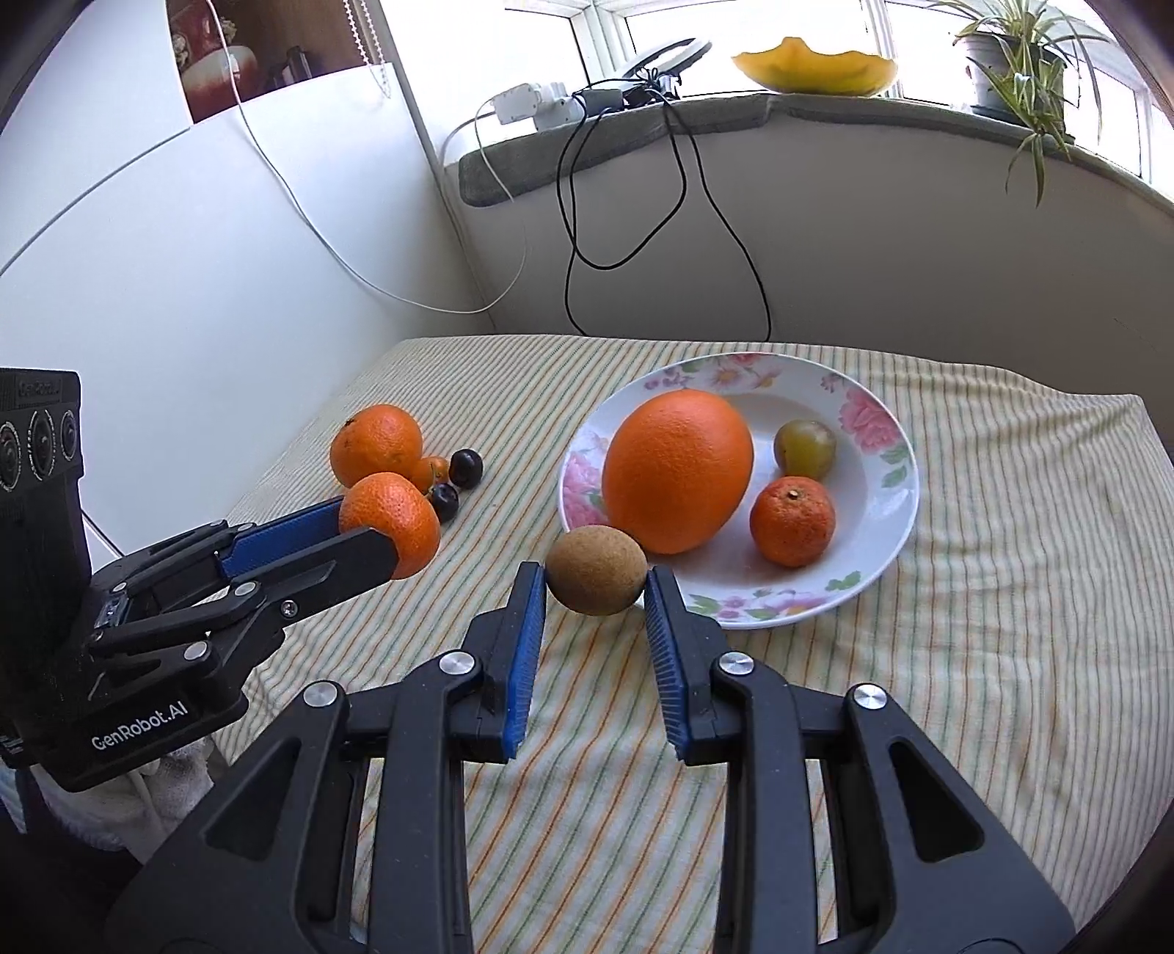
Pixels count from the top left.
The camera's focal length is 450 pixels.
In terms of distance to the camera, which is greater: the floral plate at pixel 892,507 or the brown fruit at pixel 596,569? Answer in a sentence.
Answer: Ranking the floral plate at pixel 892,507 and the brown fruit at pixel 596,569 by depth, the farther comes out as the floral plate.
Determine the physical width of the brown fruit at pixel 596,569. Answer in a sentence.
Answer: In reality, the brown fruit at pixel 596,569 is 2.7 cm wide.
